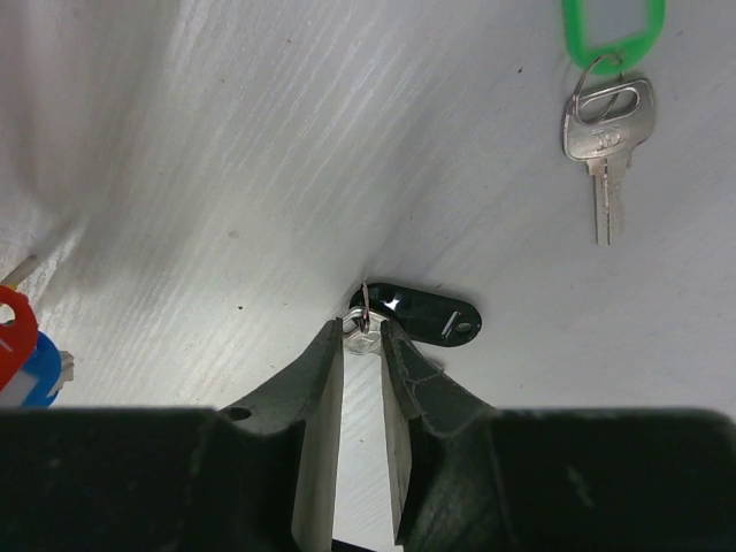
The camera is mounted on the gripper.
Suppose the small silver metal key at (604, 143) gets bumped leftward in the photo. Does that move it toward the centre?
yes
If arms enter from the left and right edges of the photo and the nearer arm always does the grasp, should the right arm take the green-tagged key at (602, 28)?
yes
